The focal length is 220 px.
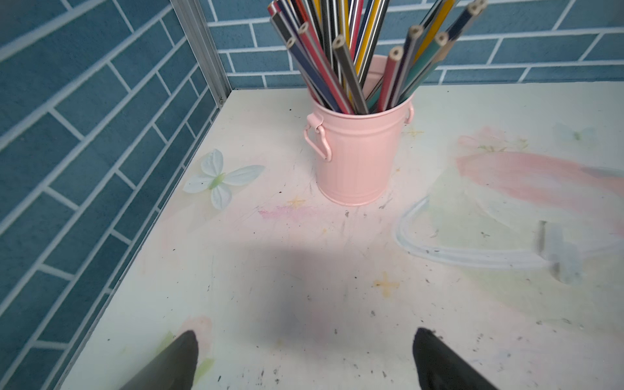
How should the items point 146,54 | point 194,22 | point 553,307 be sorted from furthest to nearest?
1. point 194,22
2. point 146,54
3. point 553,307

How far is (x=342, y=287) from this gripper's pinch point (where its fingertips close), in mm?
128

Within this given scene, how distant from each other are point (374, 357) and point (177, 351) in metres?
0.164

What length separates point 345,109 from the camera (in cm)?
16.9

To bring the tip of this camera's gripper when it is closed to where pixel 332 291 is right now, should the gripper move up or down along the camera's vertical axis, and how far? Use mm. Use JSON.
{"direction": "down", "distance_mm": 27}

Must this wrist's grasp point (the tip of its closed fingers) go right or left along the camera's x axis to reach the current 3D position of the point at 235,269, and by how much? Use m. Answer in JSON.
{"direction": "left", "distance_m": 0.077}

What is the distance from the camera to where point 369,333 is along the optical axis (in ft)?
0.636

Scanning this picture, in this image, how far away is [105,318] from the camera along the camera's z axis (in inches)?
9.06

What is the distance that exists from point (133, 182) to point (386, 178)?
0.361 m

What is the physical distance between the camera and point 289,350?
19.5 centimetres

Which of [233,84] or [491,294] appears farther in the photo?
[233,84]

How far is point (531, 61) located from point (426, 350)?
51.4 centimetres

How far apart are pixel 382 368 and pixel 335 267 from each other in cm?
8.7

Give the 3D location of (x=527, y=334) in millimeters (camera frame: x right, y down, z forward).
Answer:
(184, 98, 181)

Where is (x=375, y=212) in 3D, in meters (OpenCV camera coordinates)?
(0.081, 0.006, 0.253)

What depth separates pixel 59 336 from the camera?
0.248 metres

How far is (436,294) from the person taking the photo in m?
0.203

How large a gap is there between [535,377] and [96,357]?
0.383 m

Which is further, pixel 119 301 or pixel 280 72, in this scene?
pixel 280 72

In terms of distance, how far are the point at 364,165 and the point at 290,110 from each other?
21.8 cm

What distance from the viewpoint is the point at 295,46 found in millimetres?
132

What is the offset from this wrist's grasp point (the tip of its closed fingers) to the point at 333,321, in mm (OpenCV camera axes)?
(26, 48, 107)

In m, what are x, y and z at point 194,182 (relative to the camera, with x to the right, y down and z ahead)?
(-0.164, -0.034, 0.324)

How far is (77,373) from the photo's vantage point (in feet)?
0.674

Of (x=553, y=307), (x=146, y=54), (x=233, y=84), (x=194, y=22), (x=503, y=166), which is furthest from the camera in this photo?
(x=233, y=84)

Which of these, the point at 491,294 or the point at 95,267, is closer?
the point at 491,294

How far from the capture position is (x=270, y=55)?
16.90 inches
